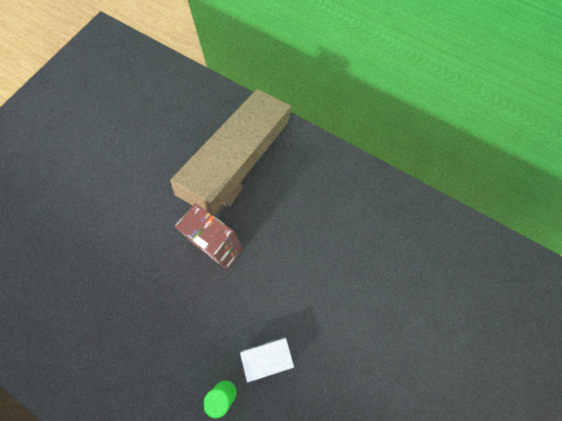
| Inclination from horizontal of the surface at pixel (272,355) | 0 degrees |
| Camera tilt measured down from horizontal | 71 degrees |
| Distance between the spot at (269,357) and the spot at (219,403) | 80 mm |
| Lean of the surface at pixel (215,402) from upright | 90 degrees |
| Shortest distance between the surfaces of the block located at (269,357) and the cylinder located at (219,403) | 23 mm |
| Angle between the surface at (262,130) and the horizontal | 13 degrees |
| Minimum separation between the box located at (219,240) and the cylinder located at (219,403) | 152 mm |
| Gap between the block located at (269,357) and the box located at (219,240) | 117 mm |
